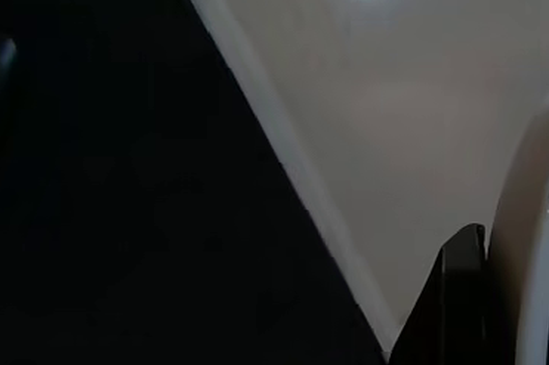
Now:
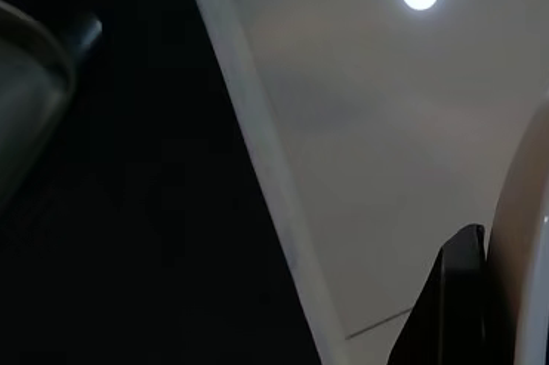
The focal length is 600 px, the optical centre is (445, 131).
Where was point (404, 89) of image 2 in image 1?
[419, 89]
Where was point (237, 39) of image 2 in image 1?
[258, 69]
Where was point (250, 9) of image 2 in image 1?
[265, 39]
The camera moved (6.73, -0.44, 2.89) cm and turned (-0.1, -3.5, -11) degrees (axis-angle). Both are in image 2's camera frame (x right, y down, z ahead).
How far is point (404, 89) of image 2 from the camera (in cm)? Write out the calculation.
Match in image 1: (419, 89)
Lens distortion: small
Without the rotation = (419, 89) rotated by (0.1, 3.5, 11) degrees = (464, 87)
Parallax in x = 464 - 404 = 60 px
Pixels from centre = 464 - 445 = 19 px
Depth = (focal length * move right - pixels from centre * move ahead) / parallax = (600 * 6.73 - 19 * 2.89) / 60 = (4038 - 54.91) / 60 = 3983.09 / 60 = 66.4 cm
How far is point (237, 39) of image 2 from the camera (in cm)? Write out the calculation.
Match in image 1: (258, 69)
Lens distortion: small
Without the rotation = (258, 69) rotated by (0.1, 3.5, 11) degrees = (312, 38)
Parallax in x = 312 - 237 = 75 px
Pixels from centre = 312 - 445 = -133 px
Depth = (focal length * move right - pixels from centre * move ahead) / parallax = (600 * 6.73 - (-133) * 2.89) / 75 = (4038 - (-384.37)) / 75 = 4422.37 / 75 = 59.0 cm
